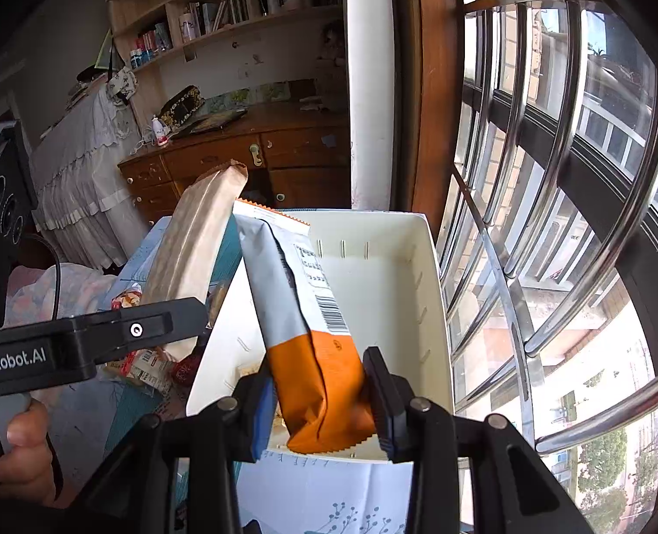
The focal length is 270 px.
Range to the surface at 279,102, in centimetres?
Approximately 113.5 cm
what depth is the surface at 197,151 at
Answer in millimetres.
Approximately 920 mm
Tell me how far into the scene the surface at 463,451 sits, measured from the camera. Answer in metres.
Approximately 0.060 m
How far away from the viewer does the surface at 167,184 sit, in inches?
Approximately 41.5 in
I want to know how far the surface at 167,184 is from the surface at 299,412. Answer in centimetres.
Approximately 131.2 cm
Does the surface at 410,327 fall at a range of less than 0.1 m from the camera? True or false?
False
